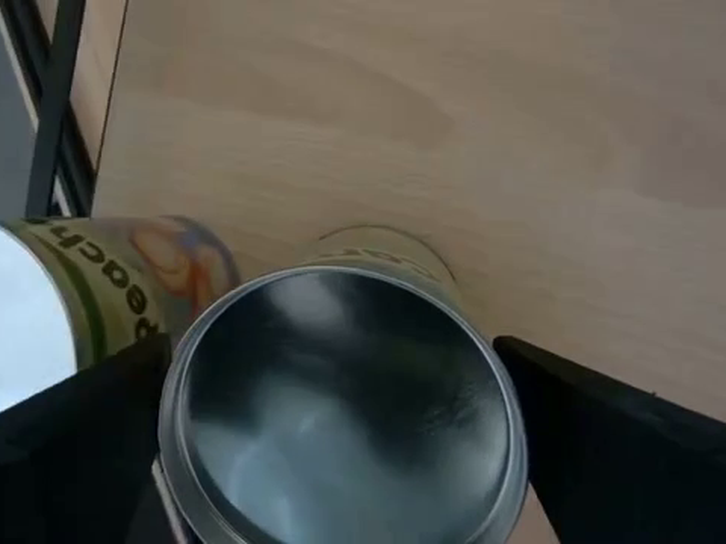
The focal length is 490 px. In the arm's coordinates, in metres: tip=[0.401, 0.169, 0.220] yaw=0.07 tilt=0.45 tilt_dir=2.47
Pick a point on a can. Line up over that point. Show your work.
Can: pixel (3, 302)
Where the gripper would land: (343, 361)
Error right in the image ≈ -0.070 m
Error up in the image ≈ 0.014 m
Image right, in the arm's axes = (cos(yaw), sin(yaw)) = (cos(0.07), sin(0.07)) = (0.998, 0.070)
Image up, in the arm's axes = (-sin(yaw), cos(yaw)) = (-0.070, 0.998)
Move = error right · image right + error up · image up = -0.070 · (0.998, 0.070) + 0.014 · (-0.070, 0.998) = (-0.071, 0.009) m
New position = tip + move = (0.401, 0.169) + (-0.071, 0.009) = (0.330, 0.178) m
Length of the move = √((-0.071)² + 0.009²) = 0.072 m
Already lined up (within 0.02 m)? 0.072 ≥ 0.02, so no
